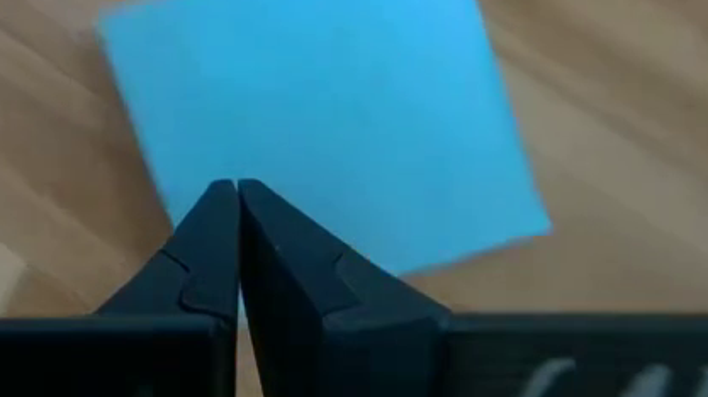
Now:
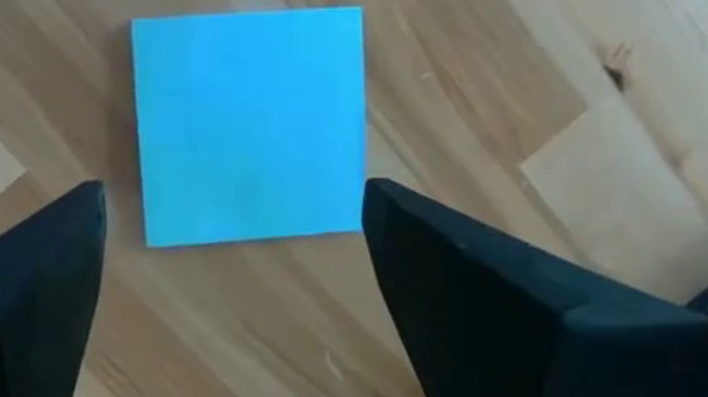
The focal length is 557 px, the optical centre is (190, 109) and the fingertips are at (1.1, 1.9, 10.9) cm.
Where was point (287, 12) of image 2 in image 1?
out of view
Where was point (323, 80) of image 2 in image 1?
[406, 14]
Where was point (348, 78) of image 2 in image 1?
out of view
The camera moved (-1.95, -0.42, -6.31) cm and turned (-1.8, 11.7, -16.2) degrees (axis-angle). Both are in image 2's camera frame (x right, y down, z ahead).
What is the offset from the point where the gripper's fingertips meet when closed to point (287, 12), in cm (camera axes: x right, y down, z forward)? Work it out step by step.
Same point in image 1: out of view, so can't triangulate
Estimated depth: about 18.2 cm
Right of the camera = (x - centre x) * depth / focal length = (287 - 190) * 18.2 / 557 = 3.2 cm
Down from the camera = (y - centre y) * depth / focal length = (12 - 109) * 18.2 / 557 = -3.2 cm
From the fingertips = (right, down, depth) - fingertips = (3.2, -3.2, 18.2) - (1.1, 1.9, 10.9) = (2.1, -5.1, 7.3) cm
Would the fingertips close on that exact spot? no
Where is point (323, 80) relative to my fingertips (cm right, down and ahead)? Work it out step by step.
Same point in image 1: (406, 14)
Lens distortion: small
Corrected for the turn = (406, 14) rotated by (1.8, -11.7, 16.2) degrees = (304, 47)
Parallax in y = 47 - 80 = -33 px
Pixels from centre = 47 - 109 = -62 px
Depth = (focal length * move down - pixels from centre * move ahead) / parallax = (557 * (-0.42) - (-62) * (-6.31)) / (-33) = (-233.94 - 391.22) / (-33) = -625.16 / (-33) = 18.9 cm
Right of the camera = (x - centre x) * depth / focal length = (323 - 190) * 18.9 / 557 = 4.5 cm
Down from the camera = (y - centre y) * depth / focal length = (80 - 109) * 18.9 / 557 = -1.0 cm
From the fingertips = (right, down, depth) - fingertips = (4.5, -1.0, 18.9) - (1.1, 1.9, 10.9) = (3.4, -2.9, 8.0) cm
Would the fingertips close on that exact spot? no
